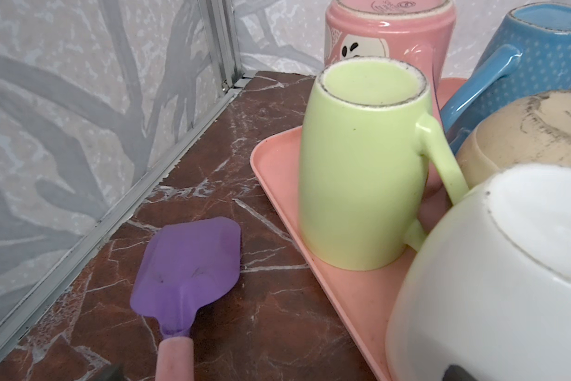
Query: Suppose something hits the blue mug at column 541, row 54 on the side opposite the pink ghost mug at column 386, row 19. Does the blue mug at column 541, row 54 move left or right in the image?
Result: Left
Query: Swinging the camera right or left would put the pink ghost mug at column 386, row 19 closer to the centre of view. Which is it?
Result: Right
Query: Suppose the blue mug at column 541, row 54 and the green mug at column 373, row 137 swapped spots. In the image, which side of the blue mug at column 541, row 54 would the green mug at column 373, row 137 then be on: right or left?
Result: Right
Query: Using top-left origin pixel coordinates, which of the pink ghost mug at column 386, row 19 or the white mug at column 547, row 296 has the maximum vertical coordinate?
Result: The white mug
